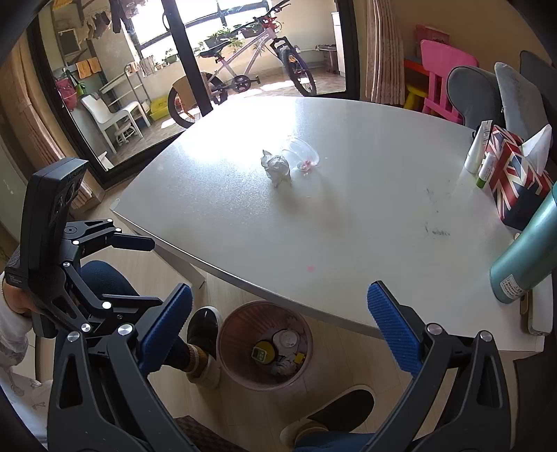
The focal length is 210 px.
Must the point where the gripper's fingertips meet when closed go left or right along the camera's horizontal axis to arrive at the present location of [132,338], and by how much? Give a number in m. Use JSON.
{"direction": "left", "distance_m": 0.059}

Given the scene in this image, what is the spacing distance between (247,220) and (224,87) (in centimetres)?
156.6

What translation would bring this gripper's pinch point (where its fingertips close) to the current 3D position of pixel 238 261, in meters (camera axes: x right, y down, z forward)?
(-0.050, 0.008, 0.127)

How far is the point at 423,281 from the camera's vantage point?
7.56 inches

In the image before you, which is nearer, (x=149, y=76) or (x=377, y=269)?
(x=377, y=269)

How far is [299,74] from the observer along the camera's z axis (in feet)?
4.55

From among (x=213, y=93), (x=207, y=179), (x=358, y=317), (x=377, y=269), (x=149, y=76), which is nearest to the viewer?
(x=358, y=317)

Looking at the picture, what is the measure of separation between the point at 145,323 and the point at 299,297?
16.7cm

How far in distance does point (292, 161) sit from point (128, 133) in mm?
2825

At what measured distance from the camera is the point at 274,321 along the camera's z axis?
575 millimetres

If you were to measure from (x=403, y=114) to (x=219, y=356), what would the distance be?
2.358 feet

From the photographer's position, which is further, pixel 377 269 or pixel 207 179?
pixel 207 179

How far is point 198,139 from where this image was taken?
49.9cm

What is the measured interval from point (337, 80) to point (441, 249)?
7.705 ft

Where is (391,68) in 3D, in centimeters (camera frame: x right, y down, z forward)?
(70.6, -98.1, 92.7)

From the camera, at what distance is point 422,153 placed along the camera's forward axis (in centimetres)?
31.7

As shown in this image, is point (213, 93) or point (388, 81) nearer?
point (388, 81)

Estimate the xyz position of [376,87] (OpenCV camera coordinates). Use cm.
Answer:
(63.6, -90.5, 108.0)

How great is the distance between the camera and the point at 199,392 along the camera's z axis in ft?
1.65

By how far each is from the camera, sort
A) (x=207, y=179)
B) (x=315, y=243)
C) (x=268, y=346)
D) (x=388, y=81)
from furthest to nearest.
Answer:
(x=388, y=81) → (x=268, y=346) → (x=207, y=179) → (x=315, y=243)

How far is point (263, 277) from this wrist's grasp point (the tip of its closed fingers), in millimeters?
112

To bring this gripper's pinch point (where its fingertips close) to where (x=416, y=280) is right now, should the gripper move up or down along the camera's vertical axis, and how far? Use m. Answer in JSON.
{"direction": "down", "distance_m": 0.024}

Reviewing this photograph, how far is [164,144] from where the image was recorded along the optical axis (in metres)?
1.35

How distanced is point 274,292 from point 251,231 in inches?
3.61

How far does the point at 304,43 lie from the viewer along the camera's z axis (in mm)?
2010

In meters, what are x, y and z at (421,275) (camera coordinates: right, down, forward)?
(0.160, 0.056, 0.197)

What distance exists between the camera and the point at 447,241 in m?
0.21
